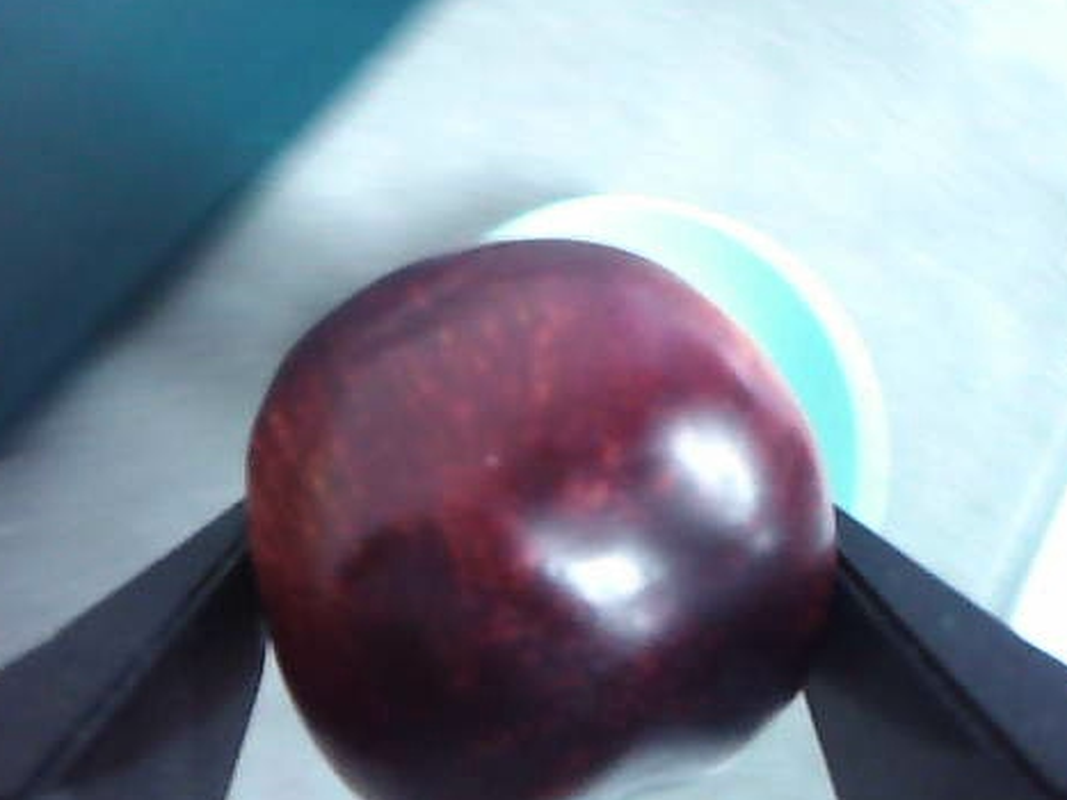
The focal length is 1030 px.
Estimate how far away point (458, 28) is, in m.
0.339
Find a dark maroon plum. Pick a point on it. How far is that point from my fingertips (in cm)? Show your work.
Where the fingertips would meet: pixel (542, 516), depth ≈ 12.3 cm
Dark maroon plum: pixel (544, 529), depth ≈ 9.0 cm
Forward = object depth − fingertip depth = 9.0 − 12.3 = -3.3 cm
Right of the fingertips ≈ 0.0 cm
Down from the fingertips ≈ -0.7 cm
Total distance = √(forward² + right² + down²) = √((-3.3)² + 0.0² + (-0.7)²) = 3.4 cm
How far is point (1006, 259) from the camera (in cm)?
35.7
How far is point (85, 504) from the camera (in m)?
0.271
